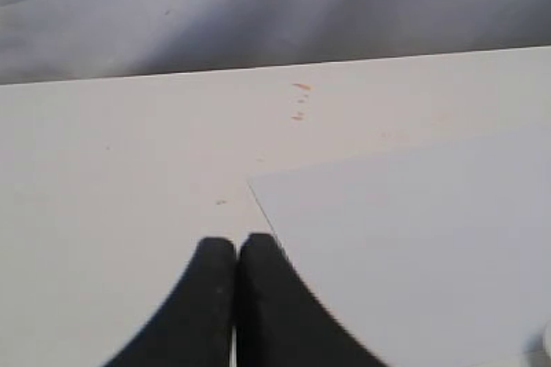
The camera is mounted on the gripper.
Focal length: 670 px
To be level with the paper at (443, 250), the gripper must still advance 283 millimeters.
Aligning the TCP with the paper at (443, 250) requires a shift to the right.
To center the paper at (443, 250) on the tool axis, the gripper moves 135 millimeters right and 155 millimeters down.
